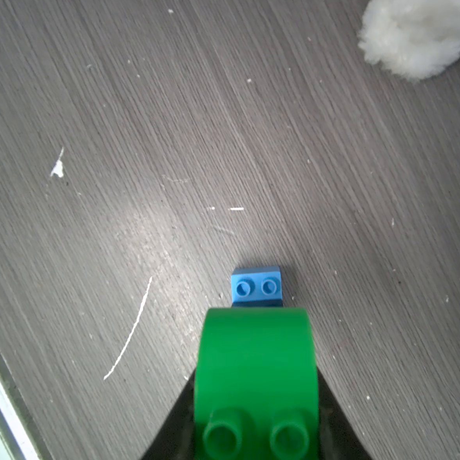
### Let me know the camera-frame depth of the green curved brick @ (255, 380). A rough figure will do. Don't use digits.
sixty-eight millimetres

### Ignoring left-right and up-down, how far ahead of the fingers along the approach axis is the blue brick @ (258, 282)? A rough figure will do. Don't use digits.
sixty-nine millimetres

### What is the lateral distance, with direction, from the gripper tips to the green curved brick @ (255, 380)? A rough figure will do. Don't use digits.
two millimetres to the left

